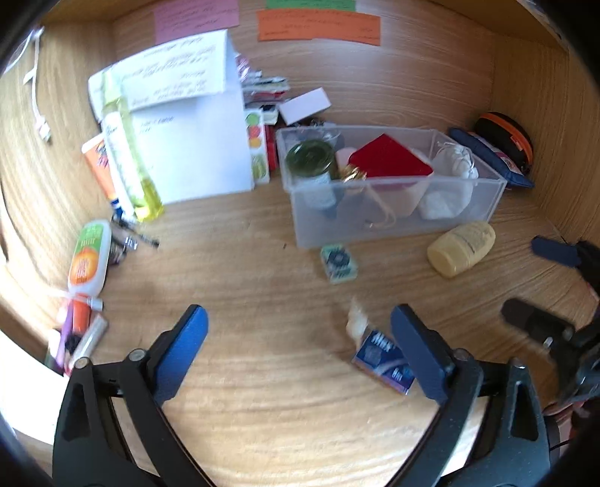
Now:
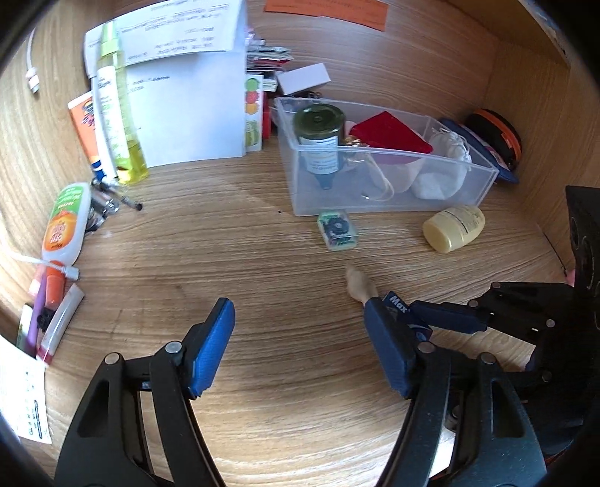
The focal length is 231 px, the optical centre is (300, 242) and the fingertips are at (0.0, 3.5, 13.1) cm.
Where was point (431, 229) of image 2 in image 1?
[435, 254]
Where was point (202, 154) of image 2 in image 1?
[213, 189]
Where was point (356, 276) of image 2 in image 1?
[355, 307]
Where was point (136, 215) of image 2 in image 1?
[153, 251]
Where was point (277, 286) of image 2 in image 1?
[279, 319]
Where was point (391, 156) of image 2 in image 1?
[388, 184]
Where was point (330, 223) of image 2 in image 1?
[330, 256]
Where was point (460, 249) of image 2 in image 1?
[468, 270]
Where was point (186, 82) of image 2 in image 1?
[189, 123]
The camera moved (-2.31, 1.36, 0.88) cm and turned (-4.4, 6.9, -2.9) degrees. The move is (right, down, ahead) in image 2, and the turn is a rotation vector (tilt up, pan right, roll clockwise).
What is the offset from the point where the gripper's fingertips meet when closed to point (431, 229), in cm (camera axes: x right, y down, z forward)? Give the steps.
In image 1: (435, 254)
Lens distortion: large, but it mostly cancels out here
With the camera's turn undone = (435, 254) rotated by (4.4, -6.9, 2.9) degrees = (399, 242)
Parallax in x = 399 − 431 = -32 px
Pixels from centre = 399 − 300 = 99 px
Depth = (focal length × move right − pixels from centre × move ahead) ÷ parallax = (231 × (-2.31) − 99 × 0.88) ÷ (-32) = (-533.61 − 87.12) ÷ (-32) = -620.73 ÷ (-32) = 19.4 cm
Right of the camera ≈ 12.5 cm
Down from the camera ≈ -1.3 cm
Offset = (right, down, depth) − fingertips = (12.5, -1.3, 19.4) − (0.0, 3.5, 13.1) = (12.5, -4.8, 6.3) cm
Is that point where the fingertips would close? no
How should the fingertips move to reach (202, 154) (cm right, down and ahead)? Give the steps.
In image 1: (213, 189)
Lens distortion: too large to triangulate
Estimated depth ≈ 26.9 cm
Right of the camera ≈ -12.8 cm
Down from the camera ≈ -11.6 cm
Offset = (right, down, depth) − fingertips = (-12.8, -11.6, 26.9) − (0.0, 3.5, 13.1) = (-12.8, -15.1, 13.8) cm
Is that point where the fingertips would close? no
